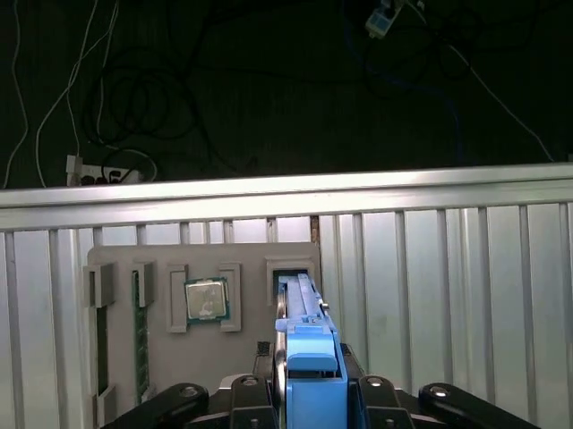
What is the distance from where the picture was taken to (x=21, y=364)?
0.319 metres

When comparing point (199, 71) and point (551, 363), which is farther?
point (199, 71)

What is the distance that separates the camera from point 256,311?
0.316 meters

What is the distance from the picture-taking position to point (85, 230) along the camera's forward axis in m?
0.320

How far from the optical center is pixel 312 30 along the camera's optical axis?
44.86 inches

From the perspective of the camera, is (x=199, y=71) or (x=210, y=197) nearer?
(x=210, y=197)

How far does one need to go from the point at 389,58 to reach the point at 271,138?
0.472 metres

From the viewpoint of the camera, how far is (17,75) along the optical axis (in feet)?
3.744

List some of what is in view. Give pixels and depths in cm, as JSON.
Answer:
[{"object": "grey holder", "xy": [252, 255], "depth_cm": 31.8}, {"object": "memory stick", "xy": [140, 332], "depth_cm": 30.0}, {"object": "processor", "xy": [207, 299], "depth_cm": 30.4}, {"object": "disk", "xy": [302, 299], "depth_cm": 18.7}]

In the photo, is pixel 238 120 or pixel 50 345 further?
pixel 238 120

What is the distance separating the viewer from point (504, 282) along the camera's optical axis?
334 mm

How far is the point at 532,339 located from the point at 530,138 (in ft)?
3.611

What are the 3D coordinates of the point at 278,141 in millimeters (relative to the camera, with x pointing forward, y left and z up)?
(1143, 25, 250)

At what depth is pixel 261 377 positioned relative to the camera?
11.2 centimetres

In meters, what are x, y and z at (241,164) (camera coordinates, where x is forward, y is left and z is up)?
(1.139, 0.145, 0.175)

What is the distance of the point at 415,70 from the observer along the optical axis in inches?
45.64

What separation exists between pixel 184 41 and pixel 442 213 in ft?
3.576

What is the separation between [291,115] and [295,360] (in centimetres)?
109.3
